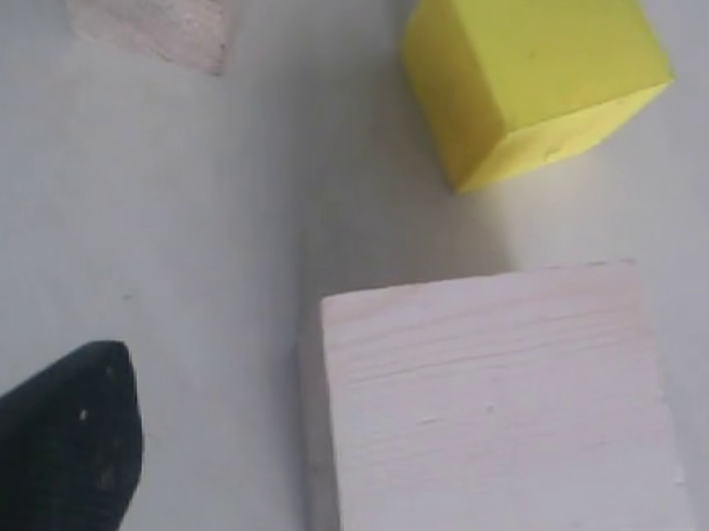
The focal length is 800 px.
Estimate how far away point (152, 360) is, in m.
0.248
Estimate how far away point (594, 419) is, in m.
0.194
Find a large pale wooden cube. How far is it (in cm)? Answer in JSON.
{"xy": [489, 422], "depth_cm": 18.8}
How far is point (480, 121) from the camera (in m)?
0.249
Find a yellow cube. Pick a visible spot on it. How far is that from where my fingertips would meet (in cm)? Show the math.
Where the fingertips would meet: at (460, 394), depth ≈ 12.0 cm
Yellow cube: at (533, 54), depth ≈ 24.2 cm
Ahead = object depth − fingertip depth = 24.2 − 12.0 = 12.2 cm
Right of the fingertips ≈ 2.4 cm
Down from the fingertips ≈ -6.8 cm
Distance = √(ahead² + right² + down²) = √(12.2² + 2.4² + (-6.8)²) = 14.2 cm
